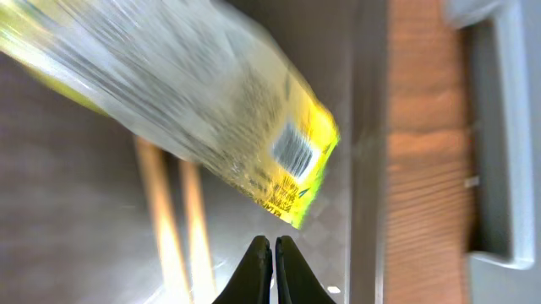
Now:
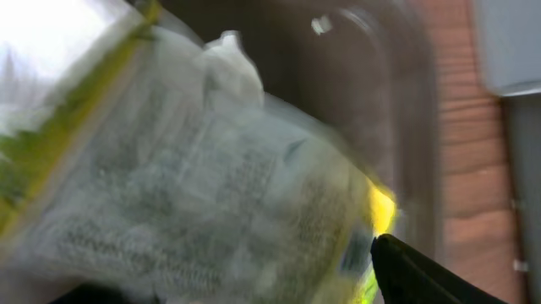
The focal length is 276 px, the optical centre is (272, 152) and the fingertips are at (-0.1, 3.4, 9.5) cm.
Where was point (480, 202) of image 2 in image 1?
[434, 120]
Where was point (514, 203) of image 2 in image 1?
[470, 126]
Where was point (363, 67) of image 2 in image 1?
out of view
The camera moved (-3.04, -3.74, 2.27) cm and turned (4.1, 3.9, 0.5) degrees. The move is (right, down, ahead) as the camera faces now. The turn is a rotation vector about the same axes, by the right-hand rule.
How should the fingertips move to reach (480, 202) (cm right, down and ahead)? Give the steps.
Match in image 1: (434, 120)
Lens distortion: small
With the camera's turn undone = (434, 120) rotated by (-4.1, -3.9, -0.5) degrees = (409, 139)
Parallax in x = 409 − 480 = -71 px
Pixels from centre = 409 − 272 = 137 px
Depth = (focal length × move right − pixels from centre × move ahead) / parallax = (276 × (-3.04) − 137 × 2.27) / (-71) = (-839.04 − 310.99) / (-71) = -1150.03 / (-71) = 16.2 cm
Right of the camera ≈ 12.4 cm
Down from the camera ≈ 3.0 cm
Offset = (right, down, depth) − fingertips = (12.4, 3.0, 16.2) − (-0.1, 3.4, 9.5) = (12.5, -0.4, 6.7) cm
Between the fingers? no
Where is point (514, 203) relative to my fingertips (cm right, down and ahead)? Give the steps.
Match in image 1: (470, 126)
Lens distortion: small
With the camera's turn undone = (470, 126) rotated by (-4.1, -3.9, -0.5) degrees = (442, 145)
Parallax in x = 442 − 514 = -72 px
Pixels from centre = 442 − 272 = 170 px
Depth = (focal length × move right − pixels from centre × move ahead) / parallax = (276 × (-3.04) − 170 × 2.27) / (-72) = (-839.04 − 385.9) / (-72) = -1224.94 / (-72) = 17.0 cm
Right of the camera ≈ 15.2 cm
Down from the camera ≈ 3.2 cm
Offset = (right, down, depth) − fingertips = (15.2, 3.2, 17.0) − (-0.1, 3.4, 9.5) = (15.3, -0.2, 7.5) cm
Between the fingers? no
